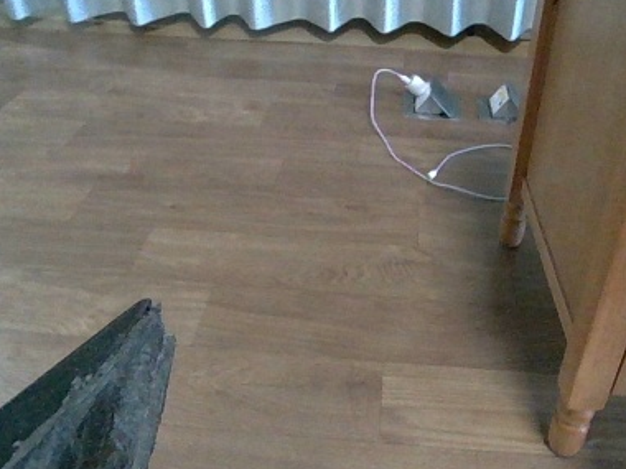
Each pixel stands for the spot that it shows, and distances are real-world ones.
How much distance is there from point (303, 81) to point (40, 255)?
727 millimetres

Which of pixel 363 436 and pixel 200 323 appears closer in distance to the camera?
pixel 363 436

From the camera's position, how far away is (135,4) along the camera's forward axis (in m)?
1.667

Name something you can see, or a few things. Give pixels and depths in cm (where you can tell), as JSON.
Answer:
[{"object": "table leg", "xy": [582, 399], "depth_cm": 62.1}, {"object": "white cable", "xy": [434, 173]}]

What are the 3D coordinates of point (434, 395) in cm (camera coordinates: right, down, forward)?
(14.2, 18.8, 76.9)

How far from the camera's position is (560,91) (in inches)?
27.38

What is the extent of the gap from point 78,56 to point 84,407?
5.550ft

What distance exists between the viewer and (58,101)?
1.414m

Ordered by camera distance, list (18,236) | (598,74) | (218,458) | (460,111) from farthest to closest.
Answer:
(460,111) → (18,236) → (218,458) → (598,74)

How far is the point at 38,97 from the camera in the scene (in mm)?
1430

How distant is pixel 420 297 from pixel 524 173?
0.224 metres

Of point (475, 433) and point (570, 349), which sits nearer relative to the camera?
point (570, 349)

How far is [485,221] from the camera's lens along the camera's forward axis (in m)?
1.045

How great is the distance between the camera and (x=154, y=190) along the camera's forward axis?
1134 millimetres

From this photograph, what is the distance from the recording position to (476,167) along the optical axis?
1.182 metres

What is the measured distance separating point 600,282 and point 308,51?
1.228 meters

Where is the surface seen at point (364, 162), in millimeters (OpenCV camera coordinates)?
(97, -133, 1200)

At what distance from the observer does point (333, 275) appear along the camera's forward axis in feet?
3.114
